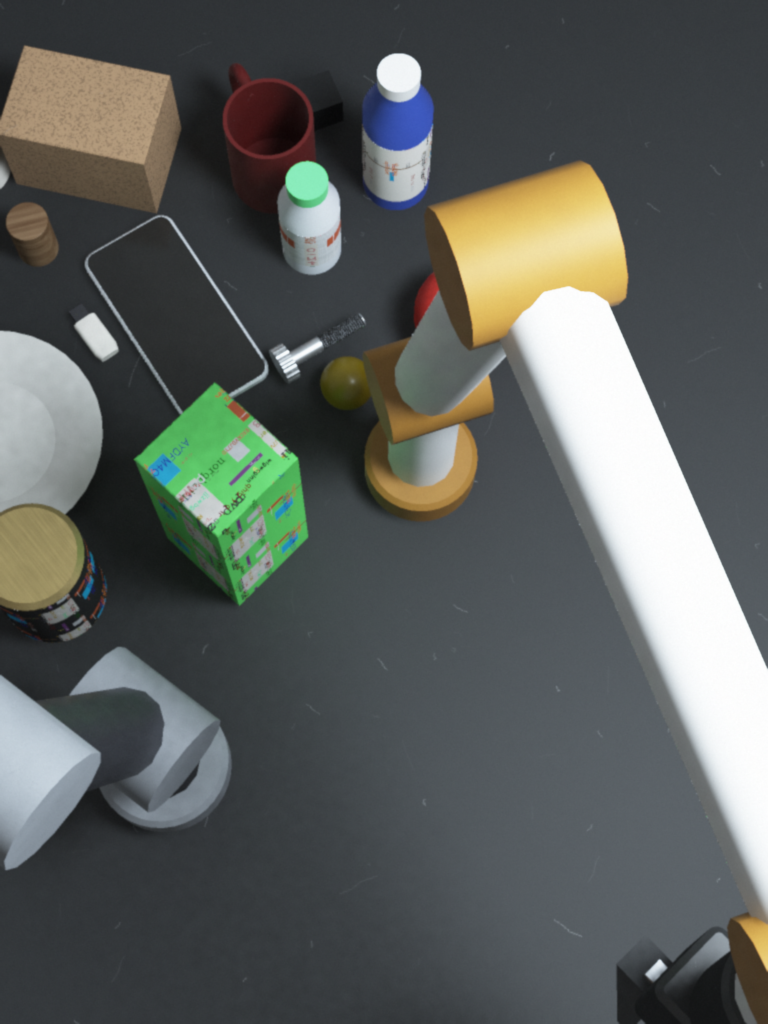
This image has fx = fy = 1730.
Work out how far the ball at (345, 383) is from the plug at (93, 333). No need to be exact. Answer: 0.2 metres
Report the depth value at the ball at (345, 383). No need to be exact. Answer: 1.3 metres
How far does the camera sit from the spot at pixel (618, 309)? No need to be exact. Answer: 1.3 metres
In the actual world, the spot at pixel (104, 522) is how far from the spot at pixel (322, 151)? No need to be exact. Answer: 0.3 metres
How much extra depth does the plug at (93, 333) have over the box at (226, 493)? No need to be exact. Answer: 0.2 metres
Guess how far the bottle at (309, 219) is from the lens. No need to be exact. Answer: 1.2 metres
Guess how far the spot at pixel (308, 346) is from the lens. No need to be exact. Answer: 1.3 metres
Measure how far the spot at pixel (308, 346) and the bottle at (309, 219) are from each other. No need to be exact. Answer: 0.1 metres
